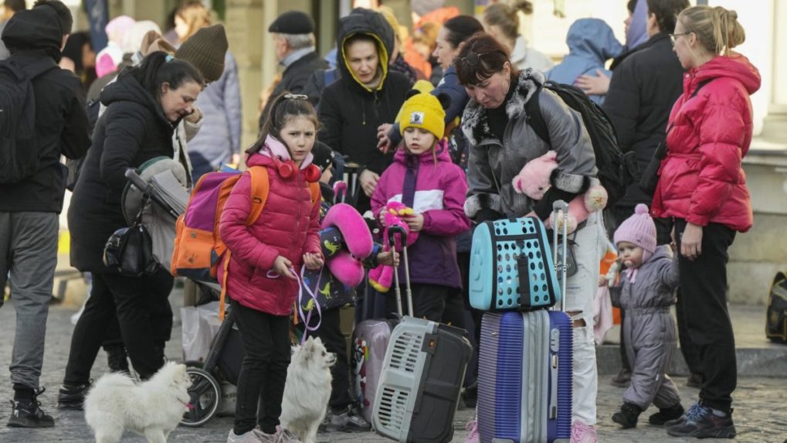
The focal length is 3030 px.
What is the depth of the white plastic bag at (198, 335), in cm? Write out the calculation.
Edge pixels: (200, 305), (200, 362)
Actual size ≈ 28.8 cm
Size in the image = 362 − 305 = 57 px
Distance from the camera = focal length × actual size / size in the image = 3030 × 28.8 / 57 = 1530.9 cm
